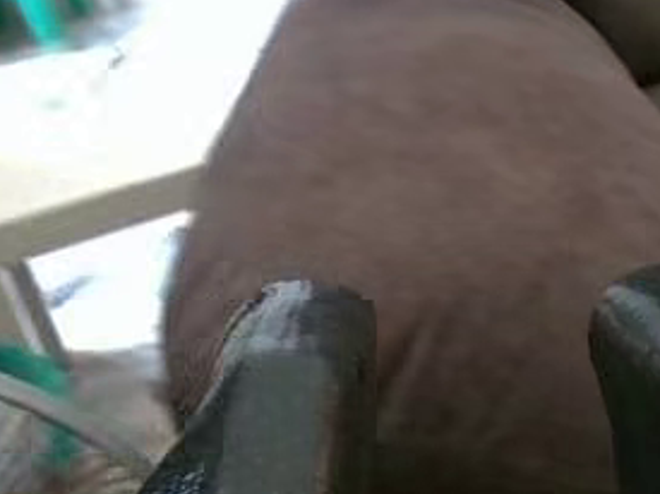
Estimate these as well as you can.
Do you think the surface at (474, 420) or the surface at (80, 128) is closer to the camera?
The surface at (474, 420), I think.
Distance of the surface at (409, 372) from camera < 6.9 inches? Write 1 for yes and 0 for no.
0
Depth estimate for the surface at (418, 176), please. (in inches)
I'd estimate 14.1 inches.
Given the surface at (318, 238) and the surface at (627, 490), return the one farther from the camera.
I'd go with the surface at (318, 238).
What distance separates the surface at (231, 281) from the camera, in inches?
13.5 inches or so.
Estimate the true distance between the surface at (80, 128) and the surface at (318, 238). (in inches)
About 34.1 inches, straight-line.
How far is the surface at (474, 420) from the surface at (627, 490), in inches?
About 8.8 inches, straight-line.
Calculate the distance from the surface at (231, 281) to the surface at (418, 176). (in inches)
Roughly 3.1 inches.
